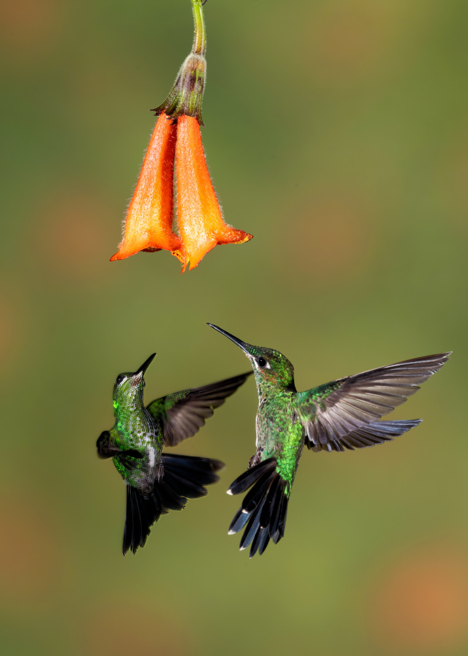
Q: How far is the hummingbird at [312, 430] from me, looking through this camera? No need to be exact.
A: 0.44 metres.
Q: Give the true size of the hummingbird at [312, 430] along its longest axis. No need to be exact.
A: 0.12 metres.
